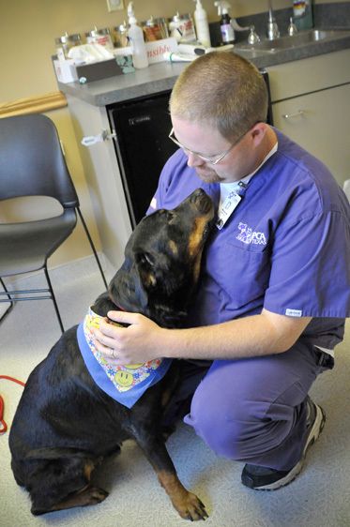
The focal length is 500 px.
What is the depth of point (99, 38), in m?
2.421
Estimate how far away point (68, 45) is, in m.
2.422
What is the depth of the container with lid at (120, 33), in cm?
250.0
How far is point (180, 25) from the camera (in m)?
2.506
